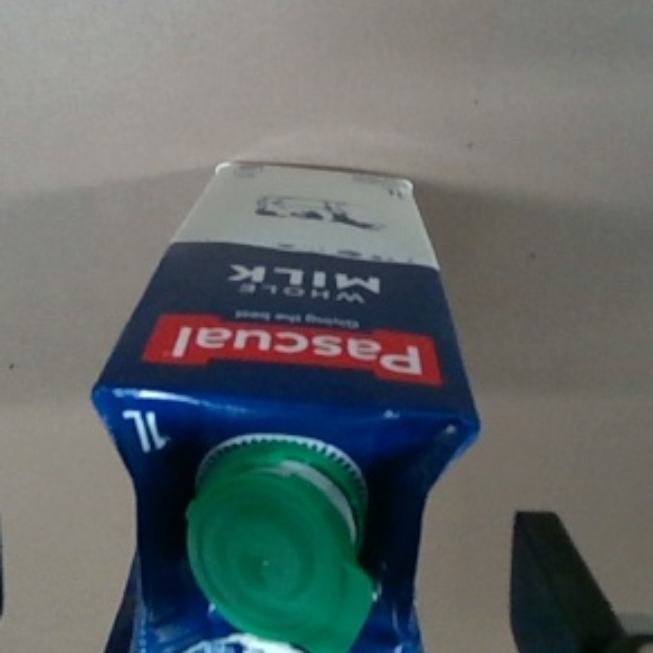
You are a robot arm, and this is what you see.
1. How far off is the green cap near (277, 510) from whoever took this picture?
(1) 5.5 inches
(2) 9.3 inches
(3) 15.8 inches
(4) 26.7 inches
1
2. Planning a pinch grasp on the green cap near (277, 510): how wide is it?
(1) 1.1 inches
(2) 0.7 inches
1
